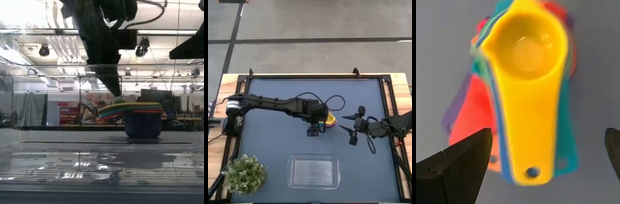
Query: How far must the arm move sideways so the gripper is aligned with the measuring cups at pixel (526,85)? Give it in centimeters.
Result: left: 1.4
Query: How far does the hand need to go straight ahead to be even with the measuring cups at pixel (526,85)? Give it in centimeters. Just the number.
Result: 1.0
